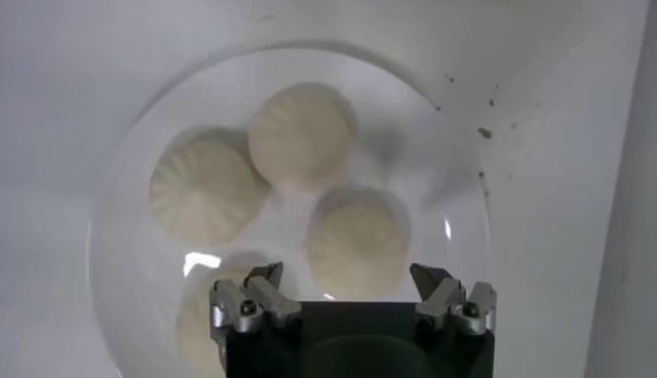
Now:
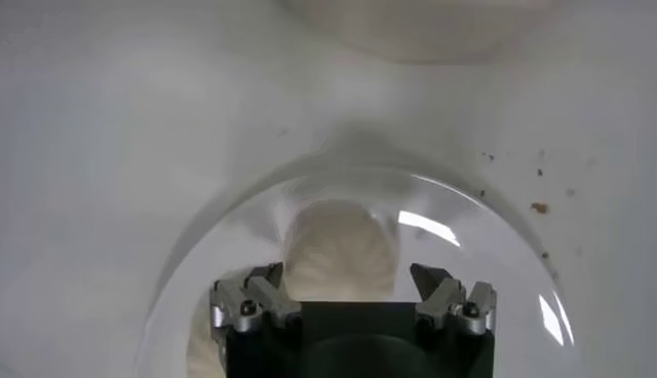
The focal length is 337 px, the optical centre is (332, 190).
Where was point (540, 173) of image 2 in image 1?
[491, 103]
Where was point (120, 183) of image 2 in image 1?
[102, 32]
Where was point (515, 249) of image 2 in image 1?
[456, 158]
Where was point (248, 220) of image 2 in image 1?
[221, 84]
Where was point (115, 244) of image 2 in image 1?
[89, 89]
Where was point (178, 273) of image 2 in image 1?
[147, 119]
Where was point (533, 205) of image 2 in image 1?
[479, 130]
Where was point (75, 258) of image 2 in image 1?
[48, 93]
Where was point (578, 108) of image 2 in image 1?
[535, 53]
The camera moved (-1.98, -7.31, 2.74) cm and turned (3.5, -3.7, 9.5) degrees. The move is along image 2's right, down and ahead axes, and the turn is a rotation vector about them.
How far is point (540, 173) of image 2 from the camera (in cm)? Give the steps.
In image 1: (491, 103)
Lens distortion: small
With the camera's turn undone = (491, 103) rotated by (-3.5, 3.7, -9.5) degrees = (500, 95)
Disparity in y = 95 - 173 = -78 px
Pixels from centre = 95 - 190 = -95 px
Depth = (focal length × move down - pixels from centre × move ahead) / disparity = (337 × (-7.31) - (-95) × 2.74) / (-78) = (-2463.47 - (-260.3)) / (-78) = -2203.17 / (-78) = 28.2 cm
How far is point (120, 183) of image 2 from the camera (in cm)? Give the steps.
In image 1: (102, 32)
Lens distortion: small
With the camera's turn undone = (102, 32) rotated by (-3.5, 3.7, -9.5) degrees = (118, 98)
Disparity in y = 98 - 183 = -85 px
Pixels from centre = 98 - 190 = -92 px
Depth = (focal length × move down - pixels from centre × move ahead) / disparity = (337 × (-7.31) - (-92) × 2.74) / (-85) = (-2463.47 - (-252.08)) / (-85) = -2211.39 / (-85) = 26.0 cm
